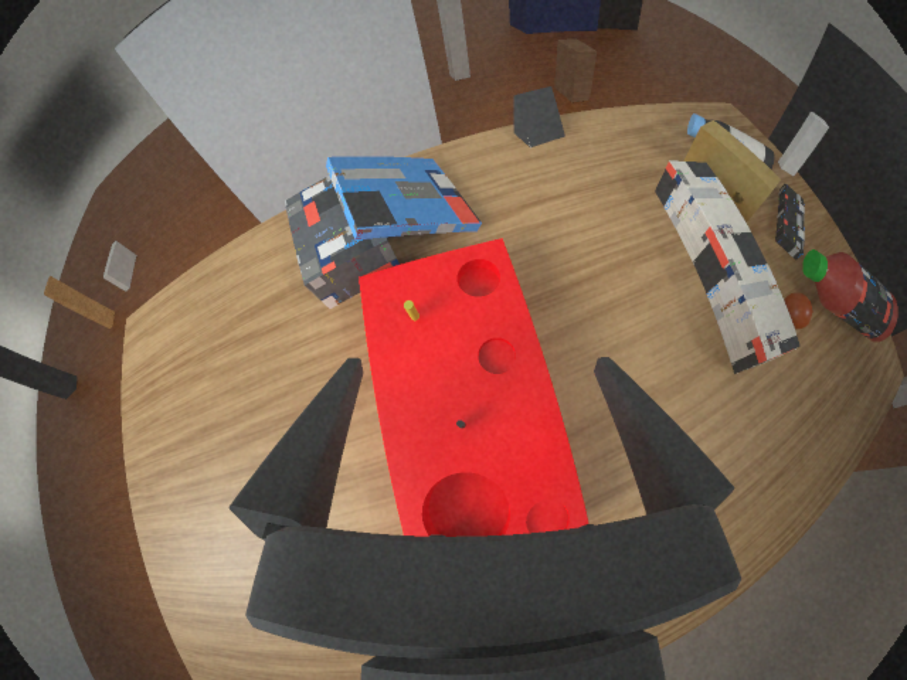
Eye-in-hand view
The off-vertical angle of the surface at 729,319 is 0 deg.
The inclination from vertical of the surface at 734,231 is 90 deg.
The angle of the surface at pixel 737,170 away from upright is 1 deg.
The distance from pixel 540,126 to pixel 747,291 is 9.8 inches.
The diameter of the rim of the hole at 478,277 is 1.1 inches.
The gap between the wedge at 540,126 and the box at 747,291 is 4.4 inches.
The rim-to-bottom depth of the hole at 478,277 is 0.4 inches.
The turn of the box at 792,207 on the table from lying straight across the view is 51 deg.
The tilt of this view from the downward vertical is 20 deg.
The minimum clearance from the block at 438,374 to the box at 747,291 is 6.3 inches.
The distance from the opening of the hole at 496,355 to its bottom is 0.2 inches.
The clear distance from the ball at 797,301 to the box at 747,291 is 1.3 inches.
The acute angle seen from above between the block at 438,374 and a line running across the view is 77 deg.
